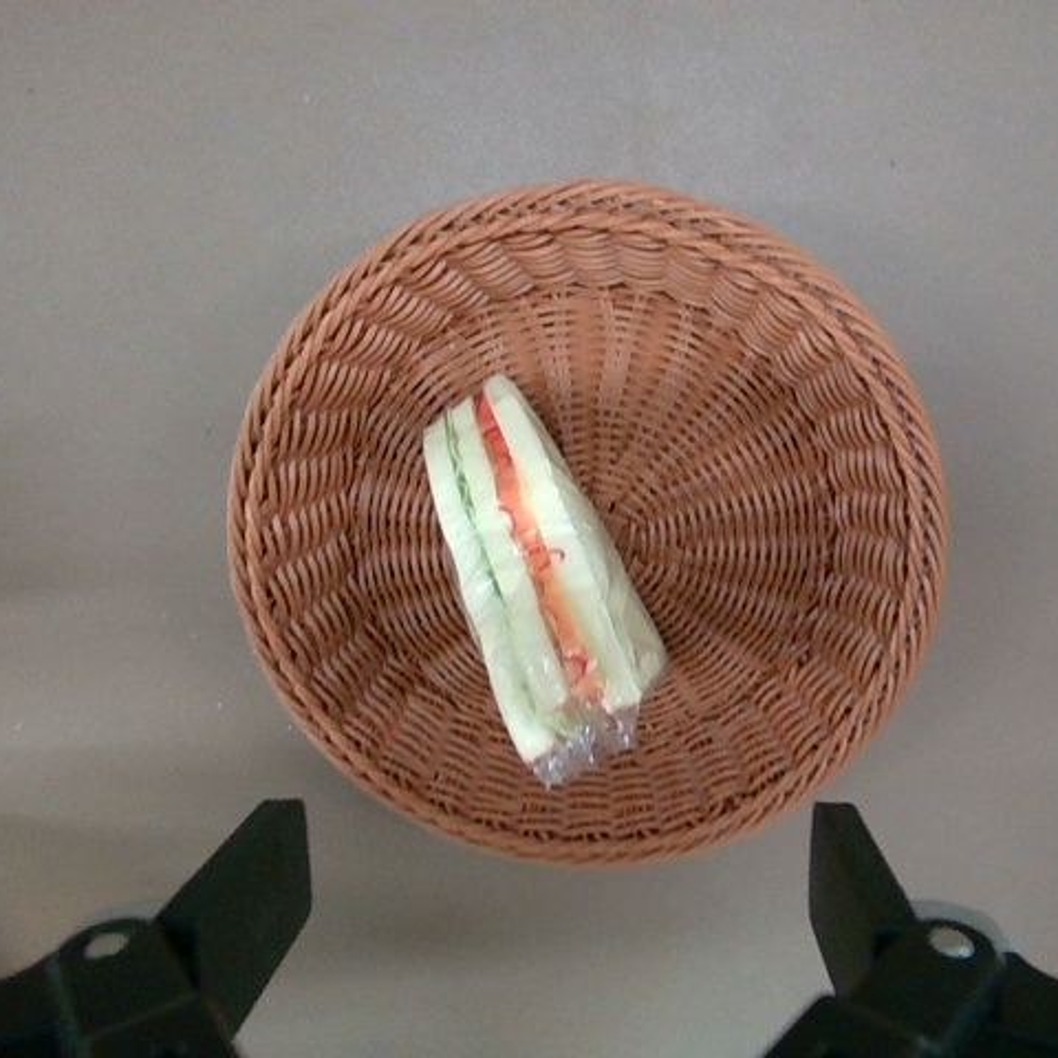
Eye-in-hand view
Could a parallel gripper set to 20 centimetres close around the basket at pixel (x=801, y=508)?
no
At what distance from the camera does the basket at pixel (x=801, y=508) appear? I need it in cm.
around 38.3 centimetres
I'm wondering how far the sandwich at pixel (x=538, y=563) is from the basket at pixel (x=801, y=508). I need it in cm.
around 13.4 centimetres
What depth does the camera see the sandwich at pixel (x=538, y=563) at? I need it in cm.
around 31.0 centimetres
